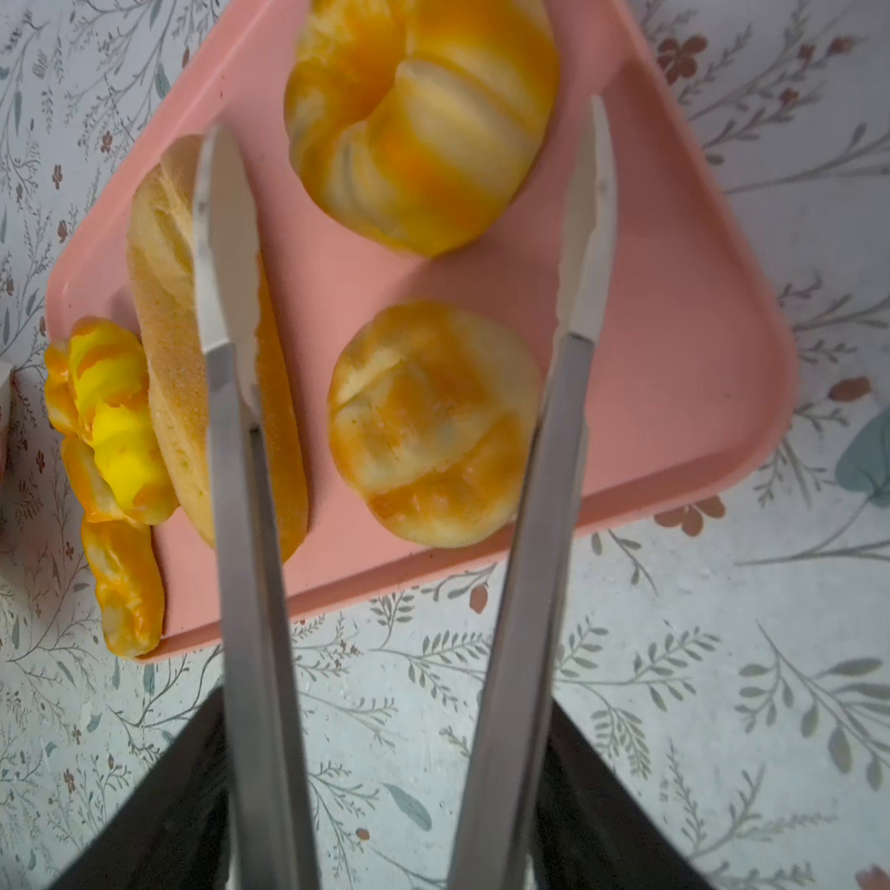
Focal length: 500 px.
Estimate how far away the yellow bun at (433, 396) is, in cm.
15.5
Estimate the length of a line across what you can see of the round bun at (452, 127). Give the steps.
Physical size ≈ 8.7 cm
Opposite edges: (287, 127), (545, 127)
Size in pixels = 545 - 287 = 258 px
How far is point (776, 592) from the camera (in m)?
0.142
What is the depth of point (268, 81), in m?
0.243
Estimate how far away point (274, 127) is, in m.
0.243
